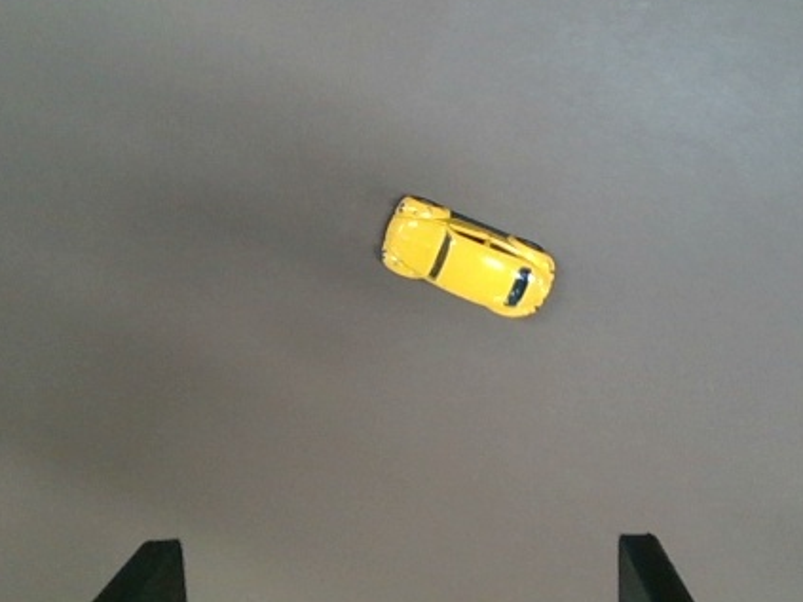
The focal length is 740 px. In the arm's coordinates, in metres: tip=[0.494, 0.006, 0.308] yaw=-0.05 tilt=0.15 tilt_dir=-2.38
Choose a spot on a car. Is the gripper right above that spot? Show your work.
Car: at (467, 257)
Going straight down, the gripper lands at: (476, 278)
Offset right in the image ≈ -0.006 m
Offset up in the image ≈ 0.013 m
Image right, in the arm's axes = (cos(yaw), sin(yaw)) = (cos(-0.05), sin(-0.05)) = (0.999, -0.050)
Image up, in the arm's axes = (-sin(yaw), cos(yaw)) = (0.050, 0.999)
Move = offset right · image right + offset up · image up = -0.006 · (0.999, -0.050) + 0.013 · (0.050, 0.999) = (-0.005, 0.013) m
Goal = tip + move = (0.494, 0.006) + (-0.005, 0.013) = (0.489, 0.019) m
Distance to move = √((-0.005)² + 0.013²) = 0.014 m
Lined up (within 0.02 m)? 0.014 < 0.02, so yes
